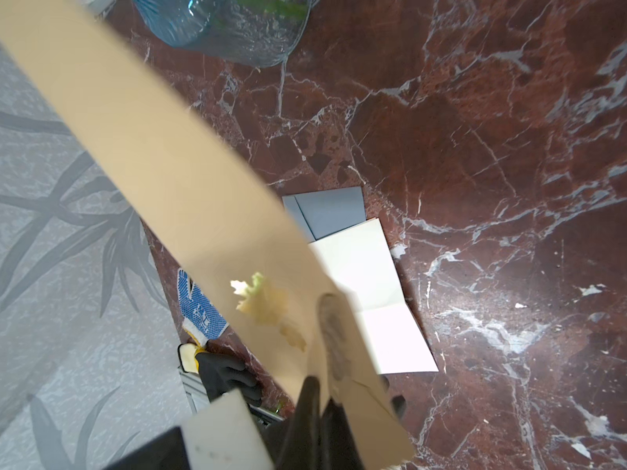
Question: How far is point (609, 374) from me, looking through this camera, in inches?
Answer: 9

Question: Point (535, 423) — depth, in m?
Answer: 0.27

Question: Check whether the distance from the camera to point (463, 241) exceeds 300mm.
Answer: no

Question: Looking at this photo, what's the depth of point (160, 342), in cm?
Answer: 67

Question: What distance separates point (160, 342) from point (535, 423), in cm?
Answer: 74

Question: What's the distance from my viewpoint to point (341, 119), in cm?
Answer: 28

